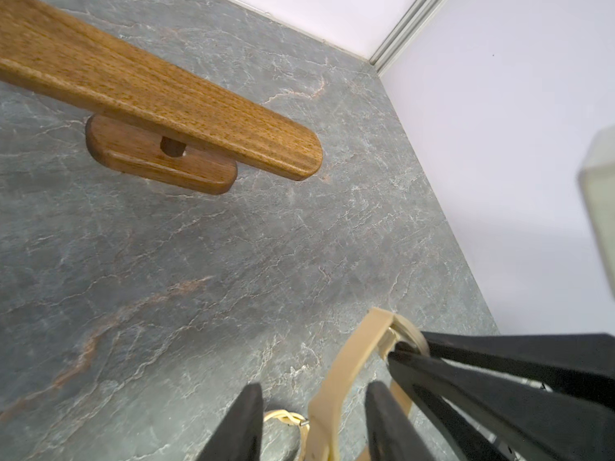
[request] If the gripper moves 2.6 in in the direction it points, is it still short of the stand at x=125, y=81, or not? Answer yes or no.
[reply] yes
[request] Horizontal and vertical move so the jaws point at the stand at x=125, y=81?
[reply] Just 4.9 in left and 3.7 in up.
